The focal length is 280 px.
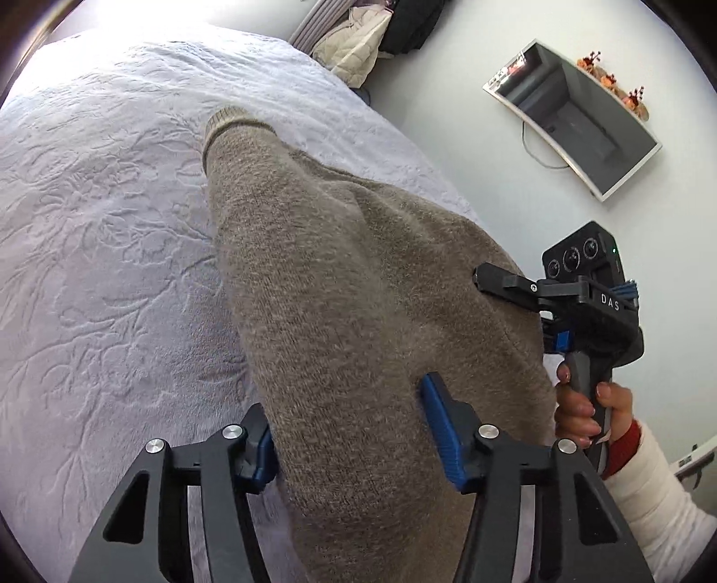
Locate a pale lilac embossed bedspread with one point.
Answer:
(98,233)

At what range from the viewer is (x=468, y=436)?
7.7cm

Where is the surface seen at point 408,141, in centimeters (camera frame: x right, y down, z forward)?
(9.0, -31.3, 45.5)

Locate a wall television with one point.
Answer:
(578, 117)

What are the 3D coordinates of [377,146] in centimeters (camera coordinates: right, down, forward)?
(2.6, -24.7, 38.0)

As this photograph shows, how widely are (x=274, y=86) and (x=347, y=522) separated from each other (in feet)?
1.921

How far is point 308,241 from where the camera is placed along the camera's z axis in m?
0.103

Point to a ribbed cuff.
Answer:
(223,123)

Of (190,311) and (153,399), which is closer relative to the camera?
(153,399)

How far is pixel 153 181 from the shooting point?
15.4cm

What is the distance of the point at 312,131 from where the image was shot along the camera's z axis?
0.310 meters

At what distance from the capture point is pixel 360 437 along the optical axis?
3.20 inches

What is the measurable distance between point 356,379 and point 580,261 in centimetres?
23.1

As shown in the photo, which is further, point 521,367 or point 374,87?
point 374,87

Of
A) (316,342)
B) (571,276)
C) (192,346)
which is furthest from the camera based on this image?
(571,276)

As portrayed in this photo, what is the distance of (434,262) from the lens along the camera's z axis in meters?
0.158

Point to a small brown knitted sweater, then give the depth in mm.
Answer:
[340, 278], 101 mm

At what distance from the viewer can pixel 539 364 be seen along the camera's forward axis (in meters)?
0.155

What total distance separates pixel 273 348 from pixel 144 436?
8.8 cm

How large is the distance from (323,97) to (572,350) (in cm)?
57.8

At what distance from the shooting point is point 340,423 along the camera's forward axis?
8.1 centimetres
